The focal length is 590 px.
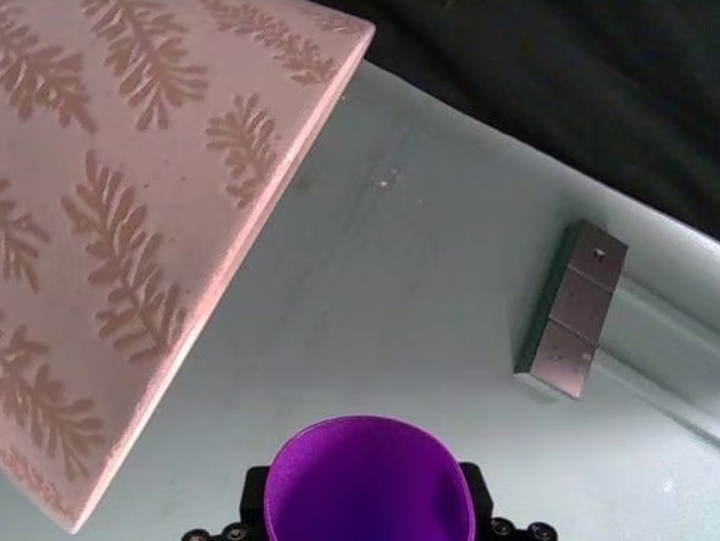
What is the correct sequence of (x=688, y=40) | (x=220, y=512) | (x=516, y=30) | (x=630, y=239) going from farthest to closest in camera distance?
(x=630, y=239)
(x=516, y=30)
(x=688, y=40)
(x=220, y=512)

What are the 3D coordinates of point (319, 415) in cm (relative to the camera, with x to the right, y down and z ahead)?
(-5.2, 18.4, 73.6)

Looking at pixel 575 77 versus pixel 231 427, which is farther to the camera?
pixel 575 77

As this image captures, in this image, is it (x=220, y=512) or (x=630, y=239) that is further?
(x=630, y=239)

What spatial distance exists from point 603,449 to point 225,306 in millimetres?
568

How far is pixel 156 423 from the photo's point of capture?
672 millimetres

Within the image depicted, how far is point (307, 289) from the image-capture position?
76.9cm

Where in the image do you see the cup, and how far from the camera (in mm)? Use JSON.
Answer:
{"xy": [366, 513], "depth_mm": 162}

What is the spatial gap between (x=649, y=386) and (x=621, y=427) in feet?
0.263

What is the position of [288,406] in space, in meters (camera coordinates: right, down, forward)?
(-0.090, 0.171, 0.726)

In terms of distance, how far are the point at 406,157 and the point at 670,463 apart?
1.935 ft

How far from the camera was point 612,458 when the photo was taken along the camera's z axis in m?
0.848

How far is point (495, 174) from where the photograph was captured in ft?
2.986

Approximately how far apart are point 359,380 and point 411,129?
380mm

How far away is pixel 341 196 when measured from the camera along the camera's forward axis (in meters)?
0.816

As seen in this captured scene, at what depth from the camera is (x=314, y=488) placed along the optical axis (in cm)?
16.0

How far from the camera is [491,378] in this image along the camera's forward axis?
82.6 cm

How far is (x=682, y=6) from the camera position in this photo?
28.11 inches
